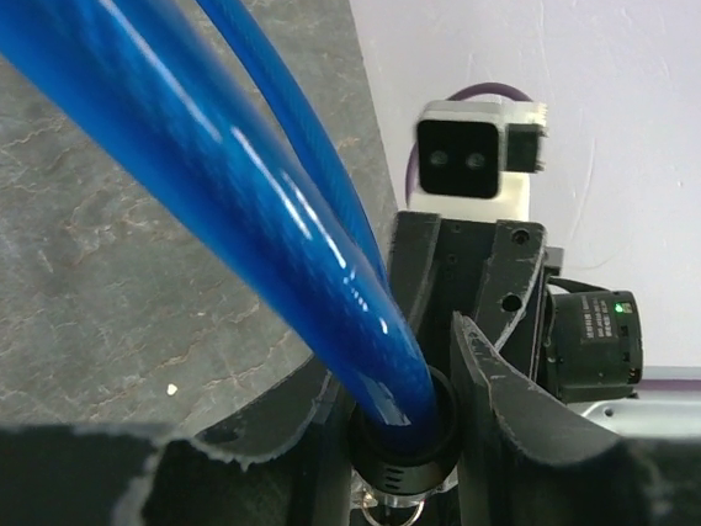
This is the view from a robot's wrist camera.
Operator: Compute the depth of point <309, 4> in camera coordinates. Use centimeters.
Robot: 61.7 cm from the camera.
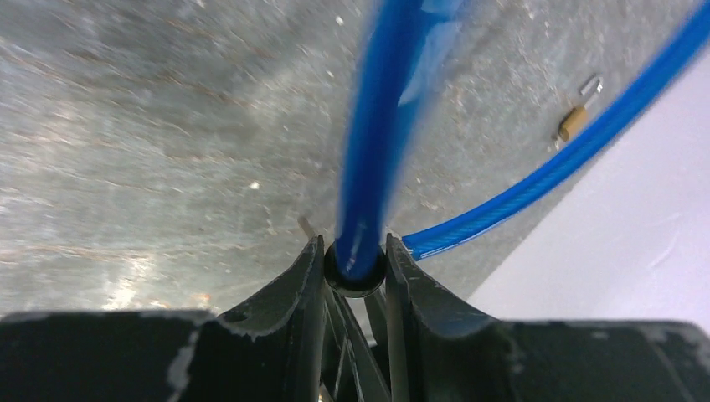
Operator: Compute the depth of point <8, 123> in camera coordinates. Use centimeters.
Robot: 12.2 cm from the camera.
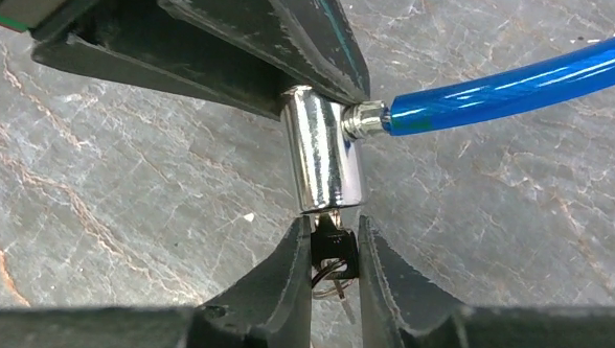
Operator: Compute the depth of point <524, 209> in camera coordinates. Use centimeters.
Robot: 22.1 cm from the camera.
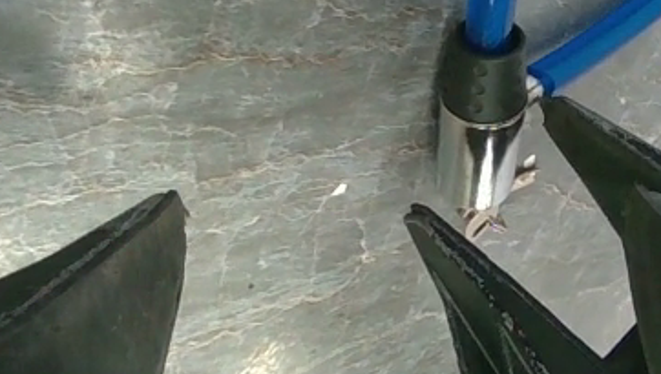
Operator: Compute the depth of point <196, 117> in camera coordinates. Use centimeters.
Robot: 17.8 cm from the camera.
